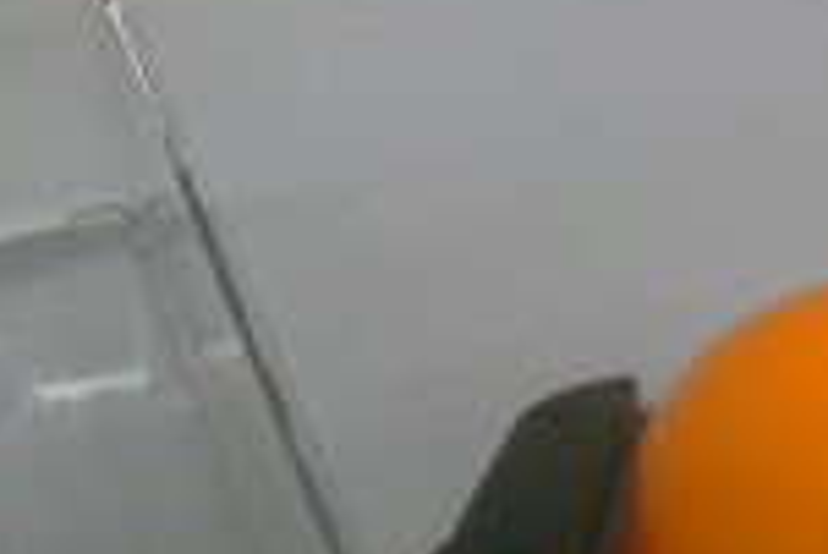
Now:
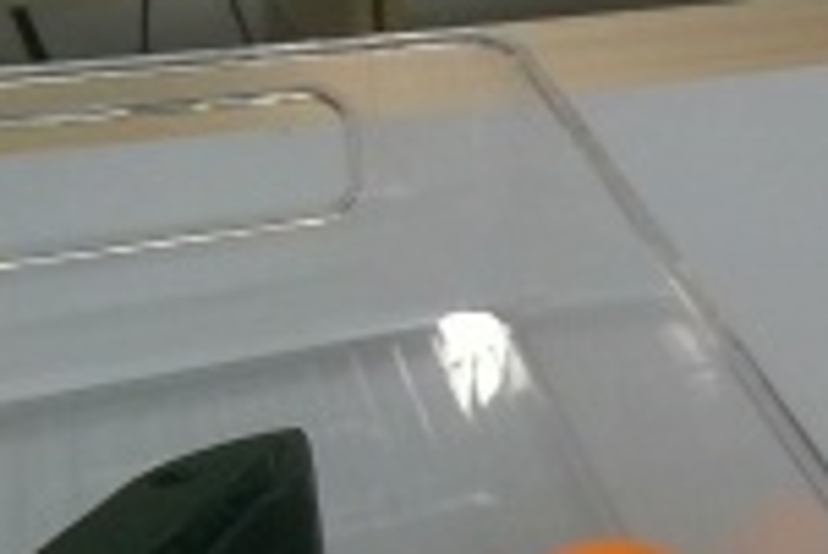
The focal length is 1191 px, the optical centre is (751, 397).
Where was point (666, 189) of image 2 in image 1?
[367, 19]
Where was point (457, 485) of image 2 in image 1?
[59, 460]
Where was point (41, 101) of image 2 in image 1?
out of view
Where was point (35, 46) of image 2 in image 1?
out of view
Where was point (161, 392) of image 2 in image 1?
out of view
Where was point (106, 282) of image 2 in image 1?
out of view
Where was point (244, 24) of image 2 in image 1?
out of view
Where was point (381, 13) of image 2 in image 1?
out of view
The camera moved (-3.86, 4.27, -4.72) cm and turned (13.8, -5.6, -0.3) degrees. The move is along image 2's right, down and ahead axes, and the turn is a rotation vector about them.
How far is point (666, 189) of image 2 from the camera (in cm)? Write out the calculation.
In image 1: (367, 19)
Lens distortion: small
Without the rotation = (367, 19) rotated by (-13.8, 5.6, 0.3) degrees = (507, 322)
Disparity in x = 507 - 666 = -159 px
Pixels from centre = 507 - 751 = -244 px
Depth = (focal length * move right - pixels from centre * move ahead) / disparity = (1191 * (-3.86) - (-244) * (-4.72)) / (-159) = (-4597.26 - 1151.68) / (-159) = -5748.94 / (-159) = 36.2 cm
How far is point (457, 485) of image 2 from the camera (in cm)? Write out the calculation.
In image 1: (59, 460)
Lens distortion: small
Without the rotation = (59, 460) rotated by (-13.8, 5.6, 0.3) degrees = (181, 743)
Disparity in x = 181 - 457 = -276 px
Pixels from centre = 181 - 751 = -570 px
Depth = (focal length * move right - pixels from centre * move ahead) / disparity = (1191 * (-3.86) - (-570) * (-4.72)) / (-276) = (-4597.26 - 2690.4) / (-276) = -7287.66 / (-276) = 26.4 cm
